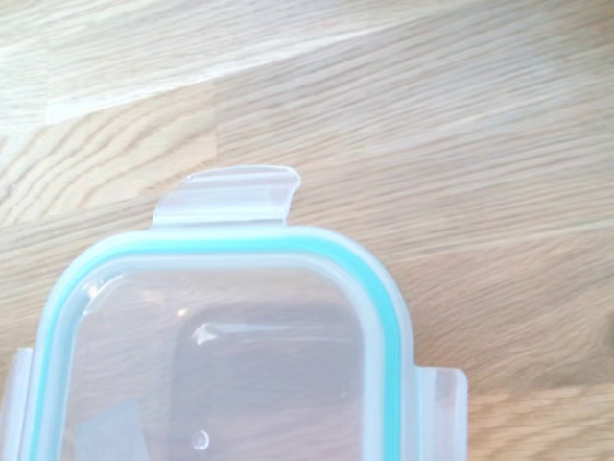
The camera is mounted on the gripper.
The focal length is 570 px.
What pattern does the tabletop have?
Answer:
It has a wavy wood grain pattern.
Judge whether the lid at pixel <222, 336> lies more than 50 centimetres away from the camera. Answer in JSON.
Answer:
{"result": false}
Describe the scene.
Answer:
A clear plastic lid or container with rounded corners and a turquoise band near its edge sits on a light wooden surface. Clear flaps stick out from its sides, and its lower part is cut off by the bottom of the photo. The rest of the surface looks empty.
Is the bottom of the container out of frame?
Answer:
Yes, its lower part is cut off by the photo's edge.
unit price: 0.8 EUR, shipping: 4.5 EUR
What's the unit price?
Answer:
0.8 EUR
